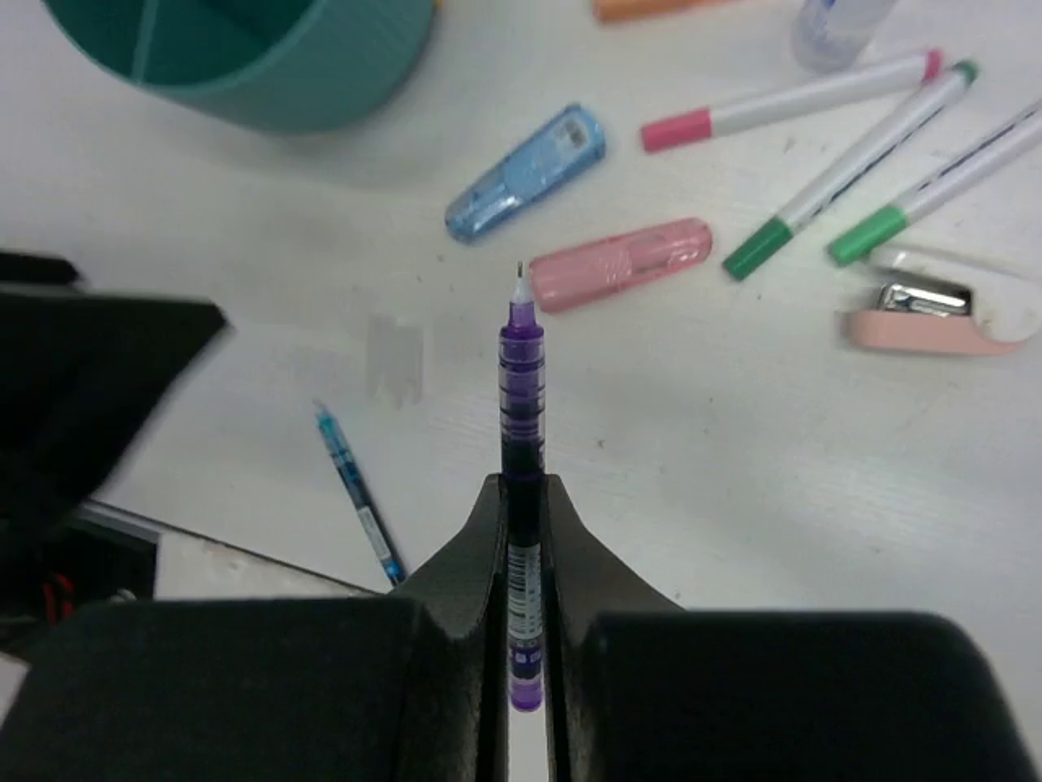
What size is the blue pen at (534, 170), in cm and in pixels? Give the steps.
Actual size: about 8.4 cm
Opposite edges: (454, 235), (597, 121)
Apparent size = sqrt((597 - 454)^2 + (235 - 121)^2) = 183 px
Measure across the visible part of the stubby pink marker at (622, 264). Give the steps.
Actual size: about 2.4 cm
Opposite edges: (615, 236), (629, 286)
Apparent size = sqrt((629 - 615)^2 + (286 - 236)^2) = 52 px
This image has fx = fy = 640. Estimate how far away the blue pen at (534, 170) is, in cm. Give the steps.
Distance = focal length * actual size / apparent size = 640 * 8.4 / 183 = 29.4 cm
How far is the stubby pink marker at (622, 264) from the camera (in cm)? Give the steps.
Distance = focal length * actual size / apparent size = 640 * 2.4 / 52 = 29.5 cm
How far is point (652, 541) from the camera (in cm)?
31.9
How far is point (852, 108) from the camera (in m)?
0.274
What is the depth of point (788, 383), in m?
0.295
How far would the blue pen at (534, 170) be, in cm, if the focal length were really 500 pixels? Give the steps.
Distance = focal length * actual size / apparent size = 500 * 8.4 / 183 = 23.0 cm
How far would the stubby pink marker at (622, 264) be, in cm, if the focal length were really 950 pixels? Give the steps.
Distance = focal length * actual size / apparent size = 950 * 2.4 / 52 = 43.8 cm
